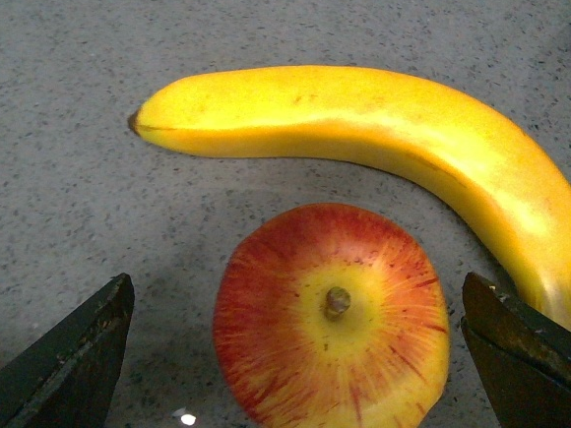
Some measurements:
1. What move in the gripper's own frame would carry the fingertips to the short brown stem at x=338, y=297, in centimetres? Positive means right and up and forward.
+1.2, -0.2, -0.5
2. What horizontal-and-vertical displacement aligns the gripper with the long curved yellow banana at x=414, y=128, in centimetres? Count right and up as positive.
+5.2, +1.8
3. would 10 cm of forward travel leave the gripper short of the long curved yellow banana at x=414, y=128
Nope.
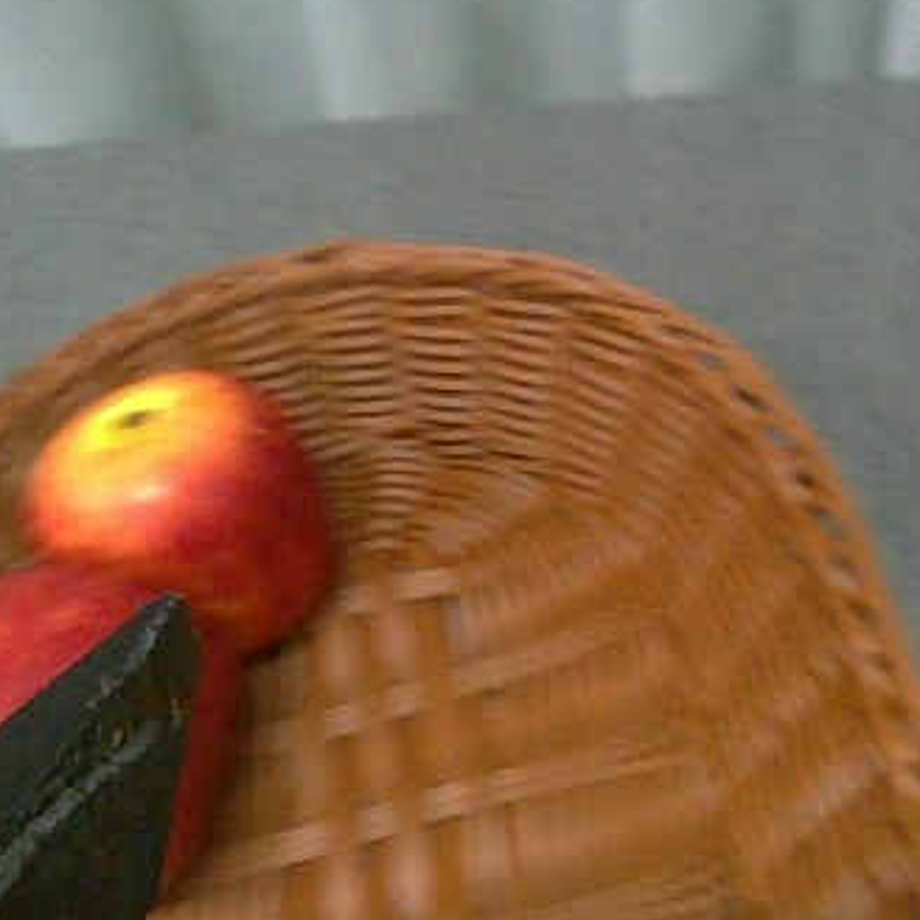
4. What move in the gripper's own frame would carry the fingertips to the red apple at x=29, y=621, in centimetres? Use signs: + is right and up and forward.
-11.5, -8.8, +9.5
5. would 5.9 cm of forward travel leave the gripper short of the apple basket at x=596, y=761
Yep.
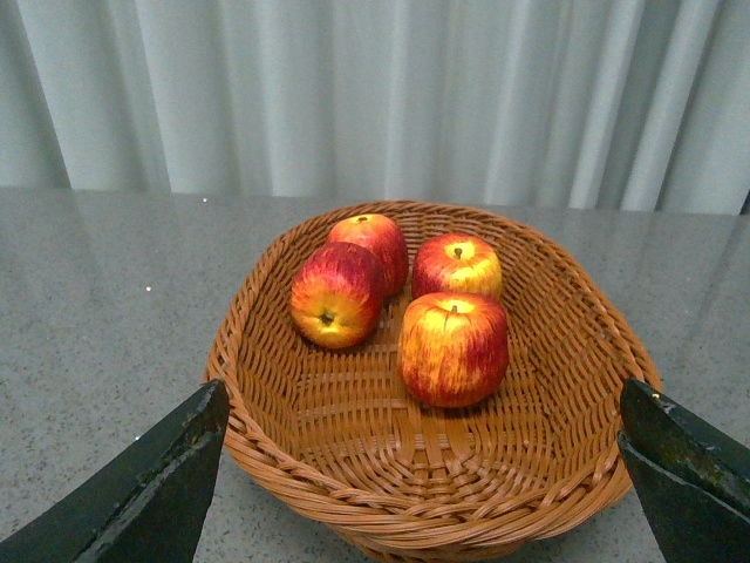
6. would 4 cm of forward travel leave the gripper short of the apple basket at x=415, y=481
Yep.
